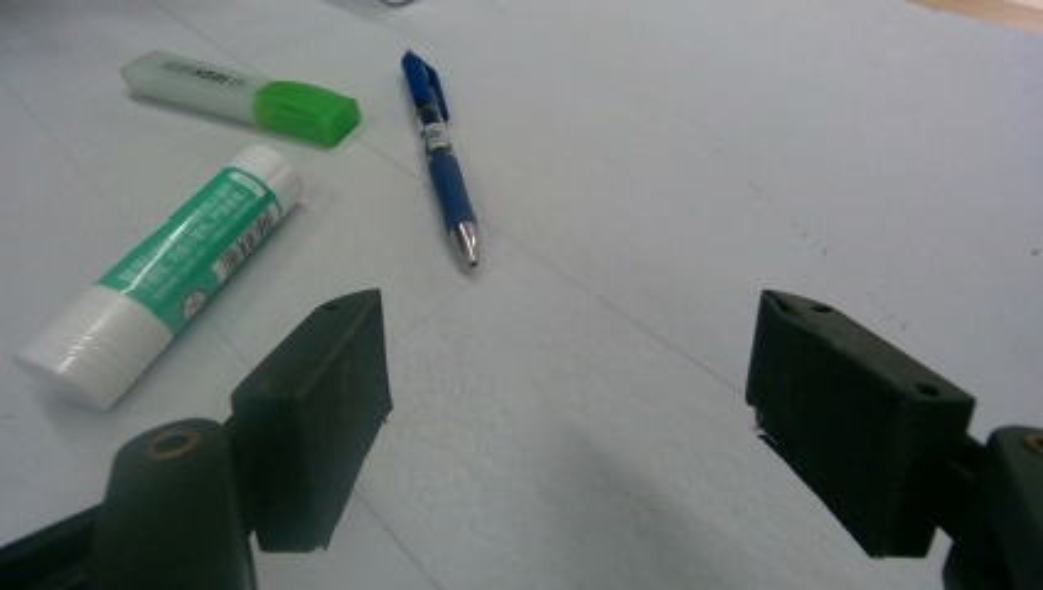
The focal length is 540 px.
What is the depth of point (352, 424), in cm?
8.1
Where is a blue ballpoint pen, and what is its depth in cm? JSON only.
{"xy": [424, 84], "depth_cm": 24.6}
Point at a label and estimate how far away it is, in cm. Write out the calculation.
Position in the image: (178, 264)
Edge pixels: (140, 304), (262, 182)
Size in pixels = sqrt((262 - 140)^2 + (304 - 182)^2) = 173 px
Physical size: about 5.5 cm
Distance from the camera = focal length * physical size / size in pixels = 540 * 5.5 / 173 = 17.2 cm
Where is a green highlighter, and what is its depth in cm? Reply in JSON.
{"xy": [293, 109], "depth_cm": 22.5}
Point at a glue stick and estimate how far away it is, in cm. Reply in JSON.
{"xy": [102, 340], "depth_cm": 14.2}
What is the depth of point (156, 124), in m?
0.244
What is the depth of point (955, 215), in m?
0.201
